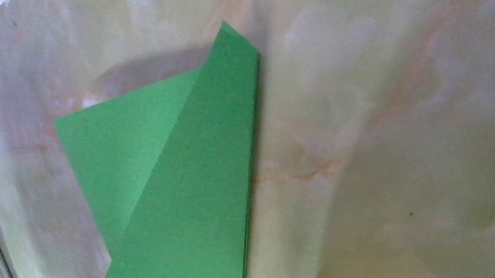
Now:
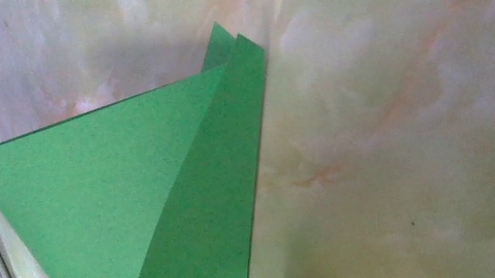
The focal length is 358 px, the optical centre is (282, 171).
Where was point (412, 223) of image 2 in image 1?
[411, 214]
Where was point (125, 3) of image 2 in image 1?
[134, 2]
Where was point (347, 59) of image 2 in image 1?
[349, 56]
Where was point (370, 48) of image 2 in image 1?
[371, 45]
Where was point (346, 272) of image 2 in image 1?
[346, 264]
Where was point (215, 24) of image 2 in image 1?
[223, 22]
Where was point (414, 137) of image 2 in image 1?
[413, 130]
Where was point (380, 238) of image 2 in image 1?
[380, 229]
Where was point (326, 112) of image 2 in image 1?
[328, 106]
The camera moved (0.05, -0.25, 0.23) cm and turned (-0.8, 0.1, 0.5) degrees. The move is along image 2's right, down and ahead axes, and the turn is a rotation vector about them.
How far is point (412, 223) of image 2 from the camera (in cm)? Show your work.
In image 1: (411, 214)
Lens distortion: small
With the camera's turn undone = (411, 214) rotated by (0.8, -0.1, -0.5) degrees = (410, 208)
Disparity in y = 208 - 223 = -15 px
Pixels from centre = 208 - 171 = 37 px
Depth = (focal length · move down - pixels from centre · move ahead) / disparity = (358 · (-0.25) - 37 · 0.23) / (-15) = (-89.5 - 8.51) / (-15) = -98.01 / (-15) = 6.5 cm
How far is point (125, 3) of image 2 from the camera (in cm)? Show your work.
In image 1: (134, 2)
Lens distortion: small
With the camera's turn undone = (134, 2) rotated by (0.8, -0.1, -0.5) degrees = (131, -3)
Disparity in x = 131 - 125 = 6 px, too small to triangulate
Depth ≈ 10.0 cm
